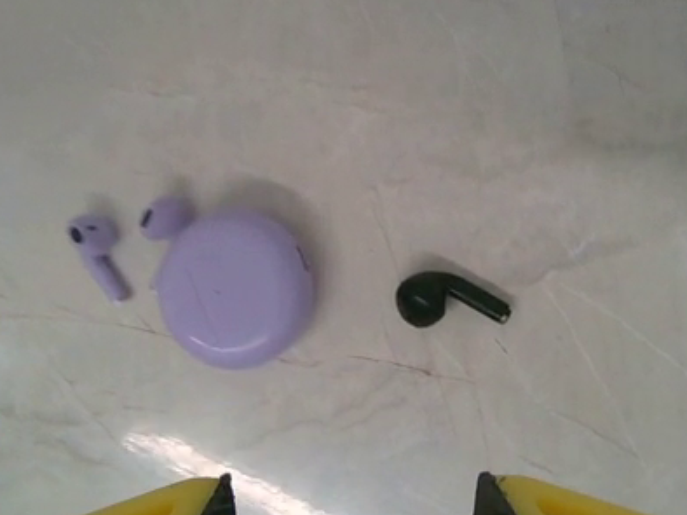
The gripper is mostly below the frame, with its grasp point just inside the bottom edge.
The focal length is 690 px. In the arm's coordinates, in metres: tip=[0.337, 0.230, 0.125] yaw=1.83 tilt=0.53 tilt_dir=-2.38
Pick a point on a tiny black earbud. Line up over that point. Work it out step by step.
Tiny black earbud: at (422, 294)
Where the gripper would land: (456, 369)
Offset right in the picture ≈ -0.008 m
Offset up in the picture ≈ 0.023 m
Picture right, in the arm's axes = (cos(yaw), sin(yaw)) = (cos(1.83), sin(1.83)) = (-0.256, 0.967)
Picture up, in the arm's axes = (-sin(yaw), cos(yaw)) = (-0.967, -0.256)
Move = offset right * picture right + offset up * picture up = -0.008 * (-0.256, 0.967) + 0.023 * (-0.967, -0.256) = (-0.020, -0.014) m
New position = tip + move = (0.337, 0.230) + (-0.020, -0.014) = (0.317, 0.216) m
Length of the move = sqrt((-0.020)^2 + (-0.014)^2) = 0.024 m
Lined up before moving (within 0.02 m)? 0.024 >= 0.02, so no
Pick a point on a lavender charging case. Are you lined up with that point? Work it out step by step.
Lavender charging case: at (236, 290)
Where the gripper would land: (456, 369)
Offset right in the picture ≈ -0.063 m
Offset up in the picture ≈ 0.025 m
Picture right, in the arm's axes = (cos(yaw), sin(yaw)) = (cos(1.83), sin(1.83)) = (-0.256, 0.967)
Picture up, in the arm's axes = (-sin(yaw), cos(yaw)) = (-0.967, -0.256)
Move = offset right * picture right + offset up * picture up = -0.063 * (-0.256, 0.967) + 0.025 * (-0.967, -0.256) = (-0.008, -0.067) m
New position = tip + move = (0.337, 0.230) + (-0.008, -0.067) = (0.329, 0.163) m
Length of the move = sqrt((-0.008)^2 + (-0.067)^2) = 0.067 m
Lined up (within 0.02 m)? 0.067 >= 0.02, so no
